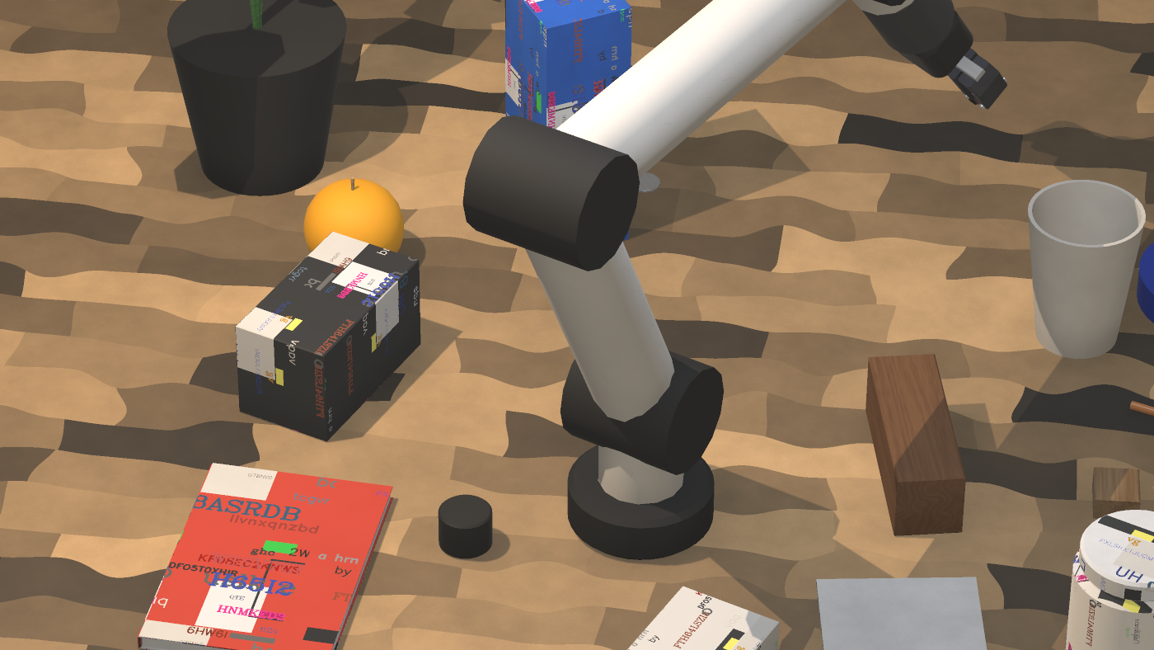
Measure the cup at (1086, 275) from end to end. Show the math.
Real size ~ 12.8 cm
Edges: (1086, 180), (1086, 358)
Size in the image = 358 - 180 = 178 px
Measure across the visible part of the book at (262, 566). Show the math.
Real size ~ 13.2 cm
Edges: (172, 555), (362, 580)
Size in the image = sqrt((362 - 172)**2 + (580 - 555)**2) = 192 px
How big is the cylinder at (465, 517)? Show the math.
Real size ~ 4.4 cm
Edges: (465, 495), (465, 558)
Size in the image = 558 - 495 = 63 px
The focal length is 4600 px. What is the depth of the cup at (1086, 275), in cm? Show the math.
Depth = focal length * real size / size in the image = 4600 * 12.8 / 178 = 330.8 cm
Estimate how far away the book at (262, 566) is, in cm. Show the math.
Depth = focal length * real size / size in the image = 4600 * 13.2 / 192 = 316.2 cm
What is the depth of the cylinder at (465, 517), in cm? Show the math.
Depth = focal length * real size / size in the image = 4600 * 4.4 / 63 = 321.3 cm
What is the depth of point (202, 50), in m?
3.418
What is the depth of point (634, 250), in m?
3.424
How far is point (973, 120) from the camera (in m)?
3.564
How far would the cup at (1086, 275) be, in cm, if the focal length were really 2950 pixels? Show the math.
Depth = focal length * real size / size in the image = 2950 * 12.8 / 178 = 212.1 cm
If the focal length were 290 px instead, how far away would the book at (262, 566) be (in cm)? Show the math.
Depth = focal length * real size / size in the image = 290 * 13.2 / 192 = 19.9 cm
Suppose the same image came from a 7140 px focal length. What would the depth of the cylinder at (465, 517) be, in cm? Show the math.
Depth = focal length * real size / size in the image = 7140 * 4.4 / 63 = 498.7 cm
